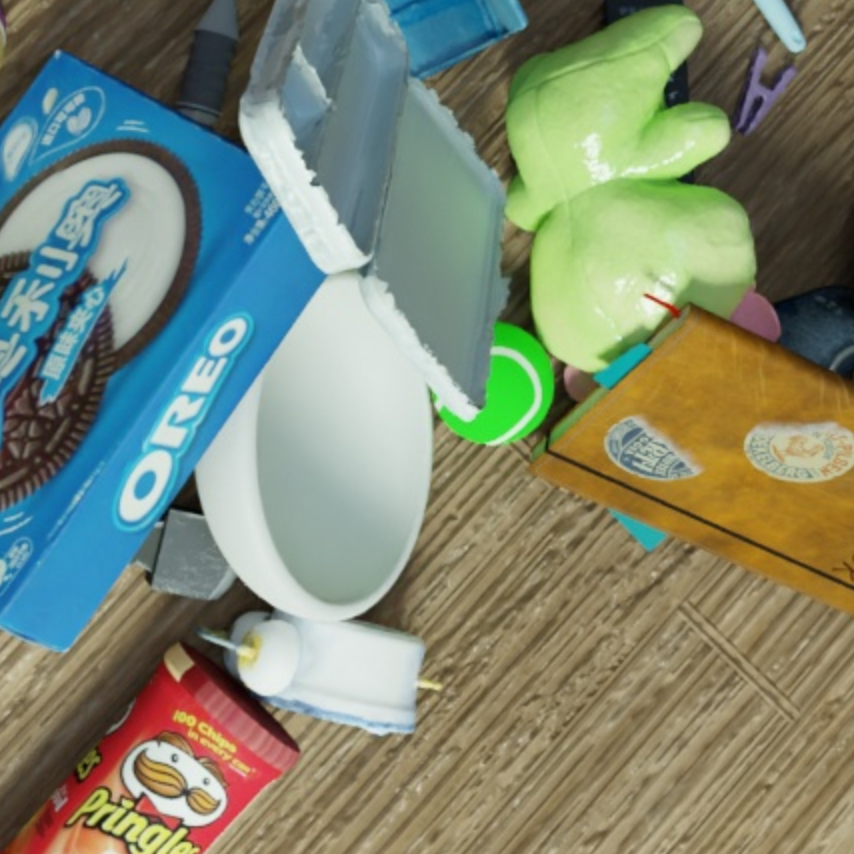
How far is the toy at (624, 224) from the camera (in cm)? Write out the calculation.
Endpoints: (679, 3), (767, 340)
True size ≈ 18.2 cm
Size in the image = √((767 - 679)² + (340 - 3)²) = 348 px
Focal length ≈ 1840 px
Distance from the camera = focal length × true size / size in the image = 1840 × 18.2 / 348 = 96.2 cm
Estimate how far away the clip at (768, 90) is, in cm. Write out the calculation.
Endpoints: (770, 47), (734, 129)
True size ≈ 5.1 cm
Size in the image = √((770 - 734)² + (129 - 47)²) = 90 px
Distance from the camera = focal length × true size / size in the image = 1840 × 5.1 / 90 = 104.3 cm
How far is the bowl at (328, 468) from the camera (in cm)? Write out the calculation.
Endpoints: (408, 358), (248, 588)
True size ≈ 14.2 cm
Size in the image = √((408 - 248)² + (588 - 358)²) = 280 px
Distance from the camera = focal length × true size / size in the image = 1840 × 14.2 / 280 = 93.3 cm
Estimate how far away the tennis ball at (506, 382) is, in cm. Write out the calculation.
Endpoints: (540, 342), (468, 442)
True size ≈ 6.6 cm
Size in the image = √((540 - 468)² + (442 - 342)²) = 123 px
Distance from the camera = focal length × true size / size in the image = 1840 × 6.6 / 123 = 98.7 cm
